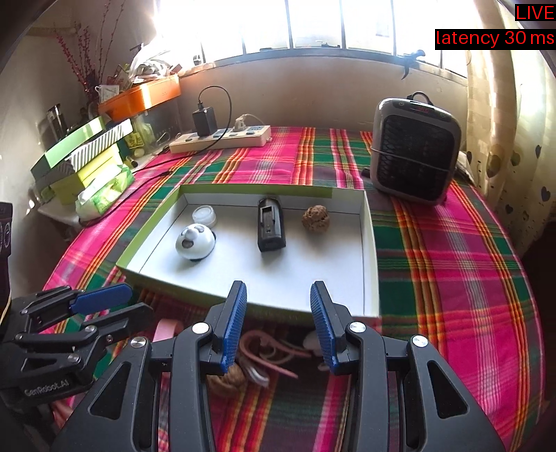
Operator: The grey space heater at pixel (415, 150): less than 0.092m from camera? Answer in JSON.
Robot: {"answer": false}
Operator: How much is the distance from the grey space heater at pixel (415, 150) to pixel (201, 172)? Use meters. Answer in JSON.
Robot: {"answer_m": 0.343}
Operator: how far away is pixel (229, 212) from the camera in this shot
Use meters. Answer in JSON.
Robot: {"answer_m": 0.267}
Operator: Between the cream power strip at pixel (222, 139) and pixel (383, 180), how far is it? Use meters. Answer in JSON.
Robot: {"answer_m": 0.343}
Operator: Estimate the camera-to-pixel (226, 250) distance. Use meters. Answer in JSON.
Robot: {"answer_m": 0.223}
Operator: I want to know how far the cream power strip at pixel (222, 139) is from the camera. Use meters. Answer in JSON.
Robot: {"answer_m": 0.430}
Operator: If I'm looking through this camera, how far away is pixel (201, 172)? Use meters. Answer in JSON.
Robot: {"answer_m": 0.364}
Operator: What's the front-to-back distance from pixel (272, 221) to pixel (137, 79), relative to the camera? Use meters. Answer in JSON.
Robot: {"answer_m": 0.150}
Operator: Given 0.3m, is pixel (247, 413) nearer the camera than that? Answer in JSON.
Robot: {"answer": true}
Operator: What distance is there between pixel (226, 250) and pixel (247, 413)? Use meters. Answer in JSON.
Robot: {"answer_m": 0.160}
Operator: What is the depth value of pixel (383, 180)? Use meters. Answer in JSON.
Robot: {"answer_m": 0.251}
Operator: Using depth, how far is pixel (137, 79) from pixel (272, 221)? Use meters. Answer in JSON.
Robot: {"answer_m": 0.560}
